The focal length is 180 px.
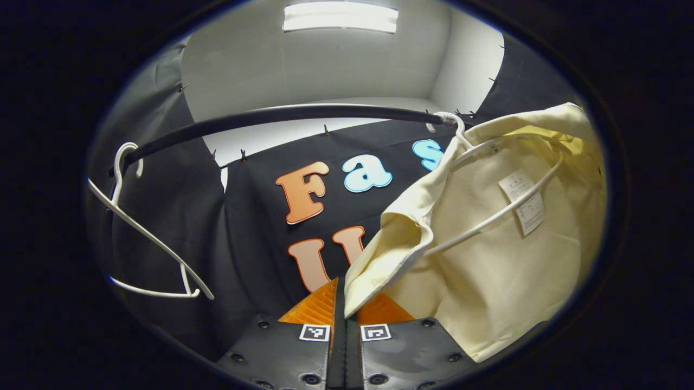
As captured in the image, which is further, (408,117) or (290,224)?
(290,224)

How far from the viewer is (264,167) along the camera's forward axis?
2.958 feet

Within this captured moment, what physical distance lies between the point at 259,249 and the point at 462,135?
2.675 feet

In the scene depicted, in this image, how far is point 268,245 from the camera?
0.688 m

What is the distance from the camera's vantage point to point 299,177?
2.760 feet

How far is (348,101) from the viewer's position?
173.4 centimetres

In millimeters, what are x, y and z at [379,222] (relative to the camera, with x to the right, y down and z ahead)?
(134, 120, 689)

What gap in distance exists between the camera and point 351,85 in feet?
5.226

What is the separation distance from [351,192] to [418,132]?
60.4 centimetres

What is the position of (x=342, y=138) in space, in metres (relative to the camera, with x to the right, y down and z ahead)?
(-0.022, -0.384, 0.961)

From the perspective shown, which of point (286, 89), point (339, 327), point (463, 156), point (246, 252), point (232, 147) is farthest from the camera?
point (286, 89)

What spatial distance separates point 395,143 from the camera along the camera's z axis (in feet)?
2.945

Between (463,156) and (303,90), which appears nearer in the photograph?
(463,156)

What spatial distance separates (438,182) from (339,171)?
27.39 inches

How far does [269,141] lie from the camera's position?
118.7 cm

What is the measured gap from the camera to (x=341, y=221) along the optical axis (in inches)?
28.01

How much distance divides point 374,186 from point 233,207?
0.725 metres

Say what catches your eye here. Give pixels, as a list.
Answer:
- black rail [282,115]
- white hanger [488,222]
- white label [531,218]
- cream shirt [488,254]
